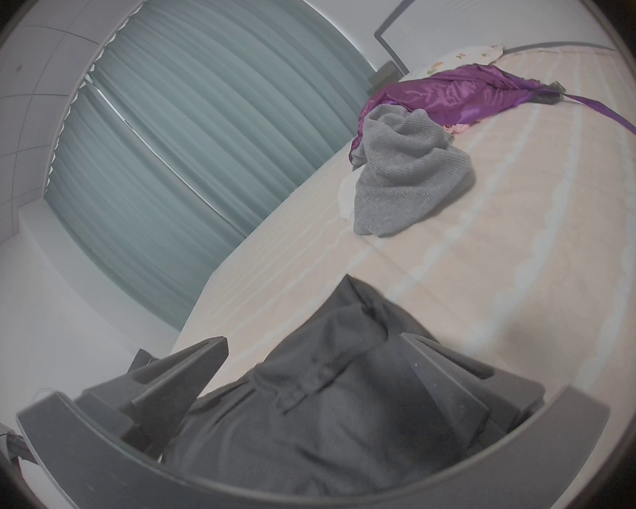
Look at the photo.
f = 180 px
So how far away from us is pixel [214, 247] in this picture? Answer: 1462 mm.
Work out how far pixel [192, 100] is from the camera's viewpoint. Answer: 903 mm.
Depth of pixel [145, 295] from the viewer? Answer: 1563 mm.
Say the depth of pixel [318, 130]. Answer: 1188 mm.
Depth reading at pixel [465, 206]? Answer: 157 mm.
